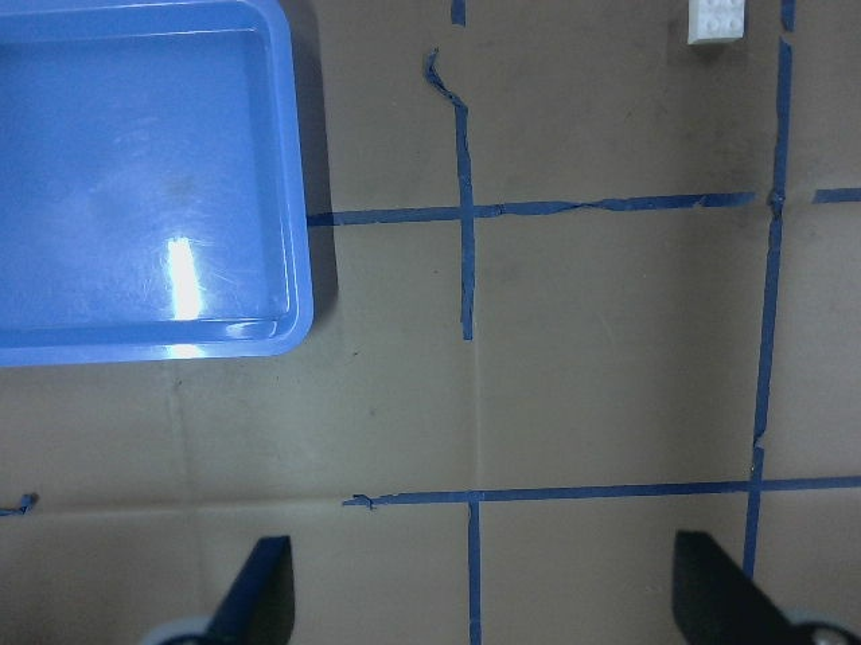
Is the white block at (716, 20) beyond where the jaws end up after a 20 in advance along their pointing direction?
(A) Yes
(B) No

(B)

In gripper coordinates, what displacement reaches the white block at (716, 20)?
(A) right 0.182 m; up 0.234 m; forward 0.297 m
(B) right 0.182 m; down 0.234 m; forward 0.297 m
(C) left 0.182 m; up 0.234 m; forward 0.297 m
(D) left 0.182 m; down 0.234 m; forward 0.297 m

(A)

